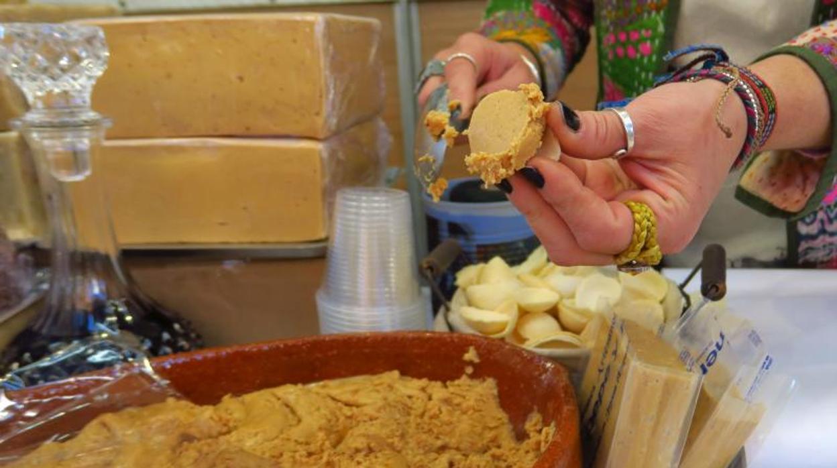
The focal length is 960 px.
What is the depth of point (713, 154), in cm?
50.7
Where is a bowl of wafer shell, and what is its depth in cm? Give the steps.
Pixel: (556, 303)
Opposite edges: (437, 316), (683, 302)
Size in the image = sqrt((683 - 437)^2 + (316 - 302)^2) = 246 px
True size ≈ 15.9 cm
Depth = focal length * true size / size in the image = 960 * 15.9 / 246 = 62.0 cm
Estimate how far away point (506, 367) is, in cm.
55.8
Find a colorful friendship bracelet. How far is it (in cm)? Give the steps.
Pixel: (733, 82)
Opposite edges: (685, 47), (770, 134)
Size in the image = sqrt((770 - 685)^2 + (134 - 47)^2) = 122 px
True size ≈ 6.5 cm
Depth = focal length * true size / size in the image = 960 * 6.5 / 122 = 51.1 cm
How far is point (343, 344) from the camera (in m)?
0.578
